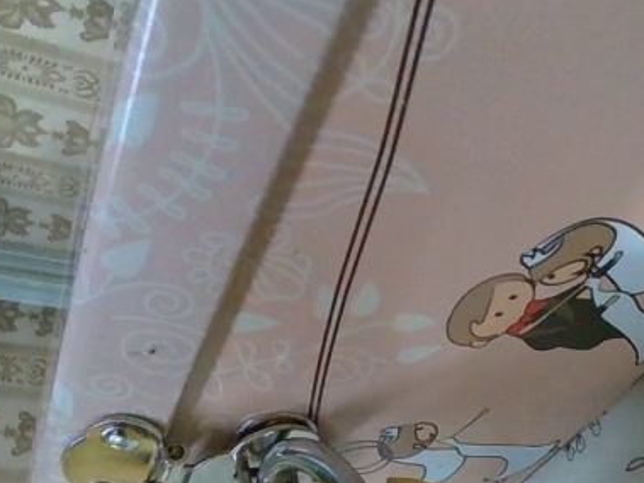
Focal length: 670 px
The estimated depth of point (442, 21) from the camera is 6.2 centimetres.
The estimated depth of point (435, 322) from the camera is 8.7 centimetres.
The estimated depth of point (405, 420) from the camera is 10.1 centimetres.
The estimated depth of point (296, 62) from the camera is 6.2 centimetres.
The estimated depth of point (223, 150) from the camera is 6.6 centimetres.
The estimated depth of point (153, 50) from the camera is 5.9 centimetres.
